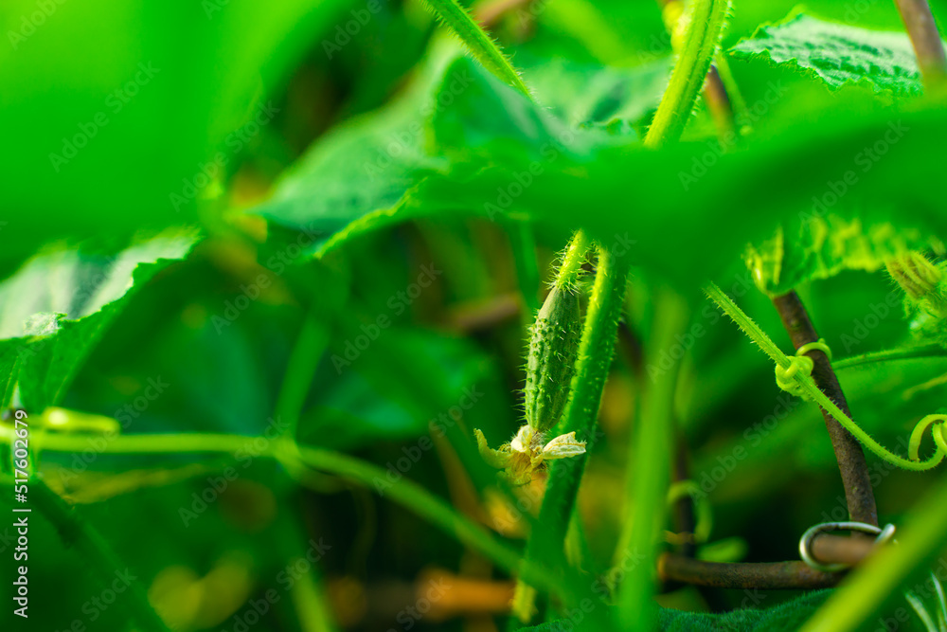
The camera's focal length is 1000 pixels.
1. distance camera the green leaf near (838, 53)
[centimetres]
28.7 cm
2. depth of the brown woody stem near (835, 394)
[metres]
0.275 m
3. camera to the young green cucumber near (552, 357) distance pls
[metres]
0.255 m
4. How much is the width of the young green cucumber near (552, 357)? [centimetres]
1.2 cm
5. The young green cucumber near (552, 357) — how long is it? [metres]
0.038 m
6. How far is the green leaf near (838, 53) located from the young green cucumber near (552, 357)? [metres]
0.125 m
